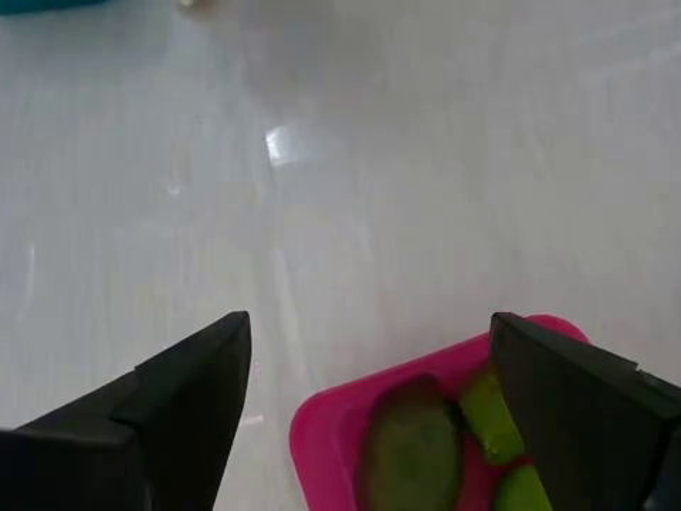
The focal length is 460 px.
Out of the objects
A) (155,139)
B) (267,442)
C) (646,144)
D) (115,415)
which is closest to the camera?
(115,415)

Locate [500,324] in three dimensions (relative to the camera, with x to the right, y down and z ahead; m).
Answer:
(0.036, 0.016, 0.104)

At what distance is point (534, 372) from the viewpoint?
0.088 meters

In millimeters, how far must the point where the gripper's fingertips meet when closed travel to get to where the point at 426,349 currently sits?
148

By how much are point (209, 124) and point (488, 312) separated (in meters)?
0.212

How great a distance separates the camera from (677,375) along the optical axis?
0.233m

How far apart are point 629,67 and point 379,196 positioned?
0.172m

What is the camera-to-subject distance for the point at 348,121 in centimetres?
29.3

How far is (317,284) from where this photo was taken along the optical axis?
0.266m

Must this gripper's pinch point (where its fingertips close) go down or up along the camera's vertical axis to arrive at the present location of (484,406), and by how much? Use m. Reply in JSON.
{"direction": "down", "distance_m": 0.044}

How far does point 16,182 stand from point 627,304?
38.8 centimetres

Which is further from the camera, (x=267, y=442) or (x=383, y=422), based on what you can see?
(x=267, y=442)

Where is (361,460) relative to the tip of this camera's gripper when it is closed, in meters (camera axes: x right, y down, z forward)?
(0.001, 0.069, 0.089)

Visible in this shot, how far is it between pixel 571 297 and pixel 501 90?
0.133 m

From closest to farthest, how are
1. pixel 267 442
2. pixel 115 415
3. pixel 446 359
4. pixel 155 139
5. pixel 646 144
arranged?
pixel 115 415
pixel 446 359
pixel 267 442
pixel 646 144
pixel 155 139

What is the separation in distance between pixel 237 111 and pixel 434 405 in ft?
0.723

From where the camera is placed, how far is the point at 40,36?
0.342 metres

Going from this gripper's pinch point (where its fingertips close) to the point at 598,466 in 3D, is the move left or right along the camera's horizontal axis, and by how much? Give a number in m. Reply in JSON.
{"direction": "right", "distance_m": 0.032}

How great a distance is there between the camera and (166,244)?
28.4 centimetres

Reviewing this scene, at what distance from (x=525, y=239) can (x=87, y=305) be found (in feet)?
0.866

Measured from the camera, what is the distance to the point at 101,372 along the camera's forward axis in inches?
10.47

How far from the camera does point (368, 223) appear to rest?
0.896 ft

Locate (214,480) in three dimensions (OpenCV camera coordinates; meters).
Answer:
(-0.023, 0.042, 0.084)

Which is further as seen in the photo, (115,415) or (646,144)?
(646,144)

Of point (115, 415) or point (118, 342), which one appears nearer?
point (115, 415)

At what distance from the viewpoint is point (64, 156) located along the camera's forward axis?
31.0 centimetres

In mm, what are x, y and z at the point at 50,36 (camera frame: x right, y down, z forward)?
(-219, -165, 341)
